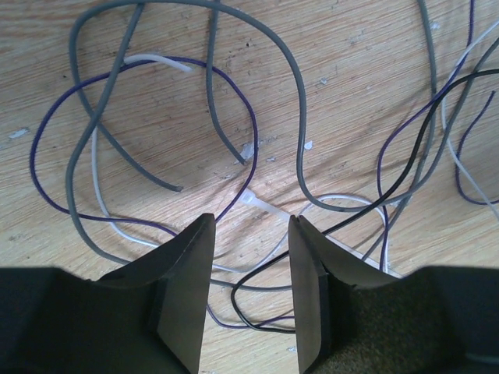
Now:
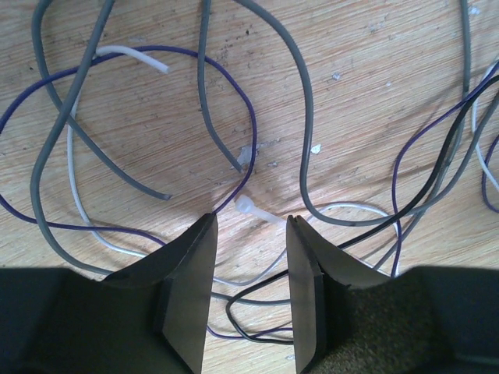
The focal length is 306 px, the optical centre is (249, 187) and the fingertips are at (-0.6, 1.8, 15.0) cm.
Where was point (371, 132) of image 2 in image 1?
[356, 130]
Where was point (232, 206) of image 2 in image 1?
[235, 198]
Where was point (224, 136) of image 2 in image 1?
[228, 134]
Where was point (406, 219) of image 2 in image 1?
[391, 209]
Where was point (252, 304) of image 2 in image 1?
[254, 291]
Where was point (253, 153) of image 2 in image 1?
[255, 148]
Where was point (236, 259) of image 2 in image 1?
[240, 249]
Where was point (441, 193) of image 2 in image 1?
[420, 184]
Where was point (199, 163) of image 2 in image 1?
[206, 158]
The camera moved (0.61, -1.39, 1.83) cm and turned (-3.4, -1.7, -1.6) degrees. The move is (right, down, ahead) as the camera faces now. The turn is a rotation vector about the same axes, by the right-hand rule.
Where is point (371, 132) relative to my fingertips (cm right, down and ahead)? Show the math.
Same point in image 1: (356, 130)
Lens distortion: small
Corrected for the turn = (356, 130) rotated by (3.4, 1.7, 1.6) degrees = (370, 113)
Disparity in y = 113 - 132 = -19 px
Pixels from centre = 113 - 187 = -74 px
Depth = (focal length * move down - pixels from centre * move ahead) / disparity = (306 * (-1.39) - (-74) * 1.83) / (-19) = (-425.34 - (-135.42)) / (-19) = -289.92 / (-19) = 15.3 cm
Right of the camera = (x - centre x) * depth / focal length = (371 - 249) * 15.3 / 306 = 6.1 cm
Down from the camera = (y - centre y) * depth / focal length = (132 - 187) * 15.3 / 306 = -2.8 cm
Offset = (right, down, depth) - fingertips = (6.1, -2.8, 15.3) - (-0.6, 1.8, 15.0) = (6.7, -4.6, 0.3) cm
Is that point where the fingertips would close? no
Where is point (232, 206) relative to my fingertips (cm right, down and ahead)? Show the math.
Same point in image 1: (235, 198)
Lens distortion: small
Corrected for the turn = (235, 198) rotated by (3.4, 1.7, 1.6) degrees = (244, 180)
Disparity in y = 180 - 206 = -26 px
Pixels from centre = 180 - 187 = -7 px
Depth = (focal length * move down - pixels from centre * move ahead) / disparity = (306 * (-1.39) - (-7) * 1.83) / (-26) = (-425.34 - (-12.81)) / (-26) = -412.53 / (-26) = 15.9 cm
Right of the camera = (x - centre x) * depth / focal length = (232 - 249) * 15.9 / 306 = -0.9 cm
Down from the camera = (y - centre y) * depth / focal length = (206 - 187) * 15.9 / 306 = 1.0 cm
Offset = (right, down, depth) - fingertips = (-0.9, 1.0, 15.9) - (-0.6, 1.8, 15.0) = (-0.3, -0.8, 0.9) cm
Is that point where the fingertips would close? maybe
